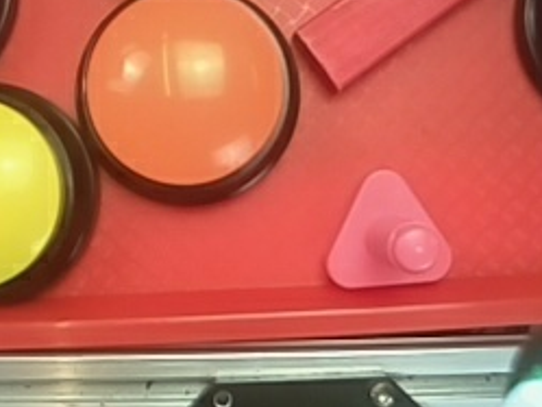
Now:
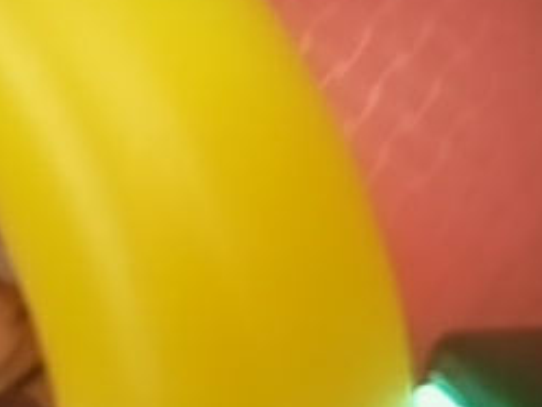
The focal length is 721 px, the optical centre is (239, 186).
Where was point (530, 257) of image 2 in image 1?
out of view
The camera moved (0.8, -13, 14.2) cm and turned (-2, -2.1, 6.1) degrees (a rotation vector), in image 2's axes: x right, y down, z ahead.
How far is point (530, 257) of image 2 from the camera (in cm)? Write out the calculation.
In image 1: out of view, so can't triangulate
Estimated depth ≈ 13.6 cm
